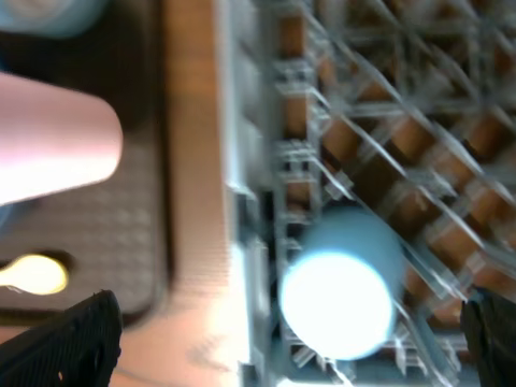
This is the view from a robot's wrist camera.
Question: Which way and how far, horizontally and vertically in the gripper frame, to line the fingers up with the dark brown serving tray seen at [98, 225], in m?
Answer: 0.166 m left / 0.082 m down

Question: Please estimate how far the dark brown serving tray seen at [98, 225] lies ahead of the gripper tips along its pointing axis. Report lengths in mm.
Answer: 193 mm

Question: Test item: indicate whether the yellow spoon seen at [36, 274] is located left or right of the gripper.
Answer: Left

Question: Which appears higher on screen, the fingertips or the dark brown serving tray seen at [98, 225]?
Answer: The dark brown serving tray seen at [98, 225]

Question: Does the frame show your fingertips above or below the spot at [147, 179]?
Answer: Below

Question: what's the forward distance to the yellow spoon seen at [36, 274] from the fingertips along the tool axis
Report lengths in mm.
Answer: 173 mm

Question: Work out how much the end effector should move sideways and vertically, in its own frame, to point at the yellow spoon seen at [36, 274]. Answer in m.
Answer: 0.220 m left / 0.121 m down

